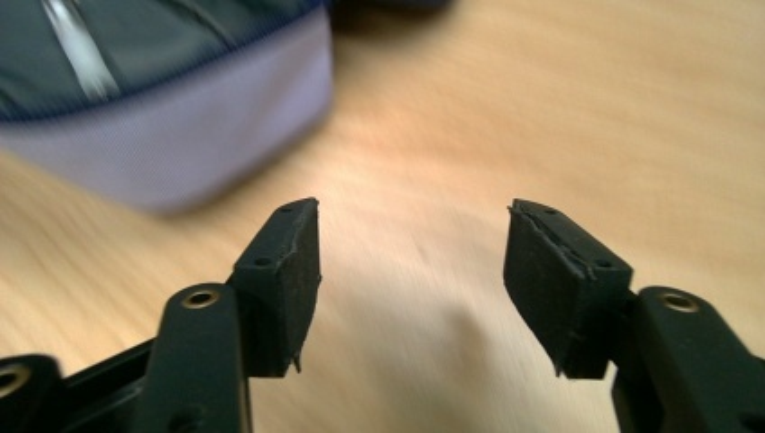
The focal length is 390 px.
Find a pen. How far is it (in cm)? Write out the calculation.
Position in the image: (82, 55)
Edges: (66, 53), (93, 39)
Apparent size = sqrt((93 - 66)^2 + (53 - 39)^2) = 30 px
Physical size: about 1.3 cm
Distance = focal length * physical size / apparent size = 390 * 1.3 / 30 = 16.9 cm
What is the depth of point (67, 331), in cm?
11.8
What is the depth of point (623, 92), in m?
0.178
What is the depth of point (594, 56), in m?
0.190
